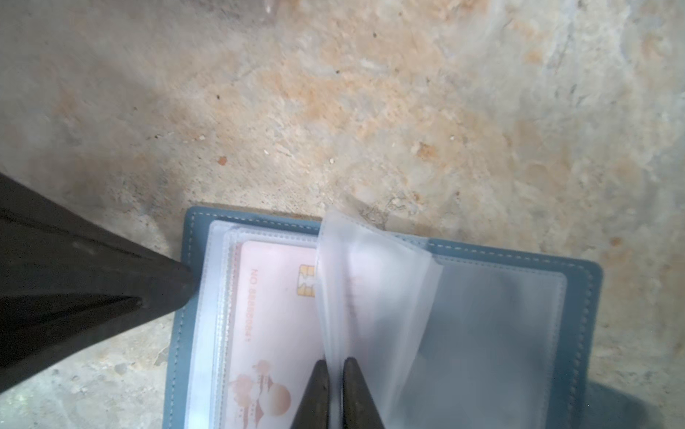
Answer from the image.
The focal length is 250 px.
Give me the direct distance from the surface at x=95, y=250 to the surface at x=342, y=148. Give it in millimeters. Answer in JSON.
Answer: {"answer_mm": 89}
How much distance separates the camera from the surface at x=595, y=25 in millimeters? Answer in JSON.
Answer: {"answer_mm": 117}
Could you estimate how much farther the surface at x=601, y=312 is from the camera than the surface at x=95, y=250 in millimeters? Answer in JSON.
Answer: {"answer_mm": 47}
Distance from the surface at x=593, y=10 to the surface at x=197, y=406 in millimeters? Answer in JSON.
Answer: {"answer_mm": 228}
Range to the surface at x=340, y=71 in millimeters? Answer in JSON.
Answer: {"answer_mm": 109}
